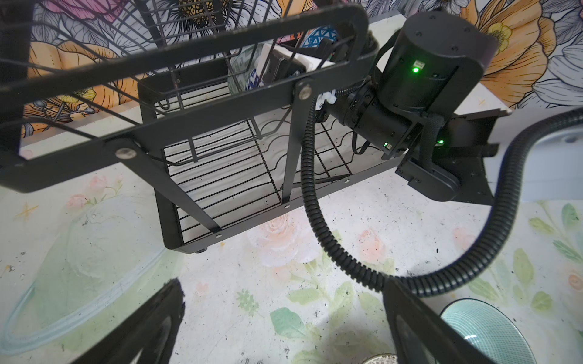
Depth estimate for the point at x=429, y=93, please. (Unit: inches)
It's about 7 in away.
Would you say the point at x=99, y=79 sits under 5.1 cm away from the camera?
No
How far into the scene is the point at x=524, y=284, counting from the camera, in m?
Estimated at 0.31 m.
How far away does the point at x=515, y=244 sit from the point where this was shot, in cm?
Depth: 33 cm.
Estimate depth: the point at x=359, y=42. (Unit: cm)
11 cm, roughly.
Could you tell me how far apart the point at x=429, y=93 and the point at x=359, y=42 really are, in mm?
Just about 101 mm.
